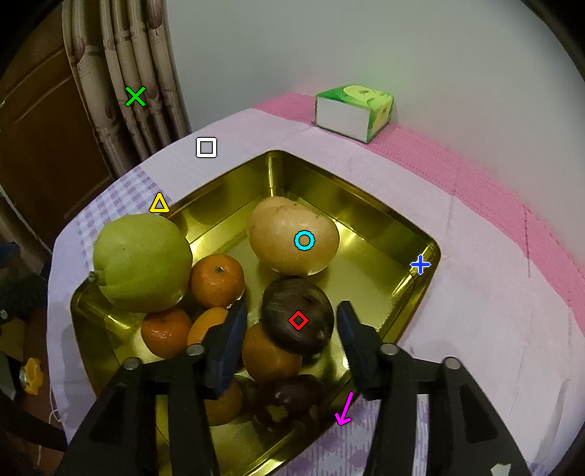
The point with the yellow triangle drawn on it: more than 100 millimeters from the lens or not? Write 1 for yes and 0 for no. 1
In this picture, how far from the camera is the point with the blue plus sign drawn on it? 157 millimeters
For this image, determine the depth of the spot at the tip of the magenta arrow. 114 millimeters
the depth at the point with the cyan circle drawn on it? 135 millimeters
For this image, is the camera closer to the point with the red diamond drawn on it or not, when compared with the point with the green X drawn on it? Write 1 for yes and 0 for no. 1
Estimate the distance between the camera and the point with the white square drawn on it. 302 millimeters
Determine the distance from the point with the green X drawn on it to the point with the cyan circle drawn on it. 1012 millimeters
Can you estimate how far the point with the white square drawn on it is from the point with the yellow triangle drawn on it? 126 millimeters
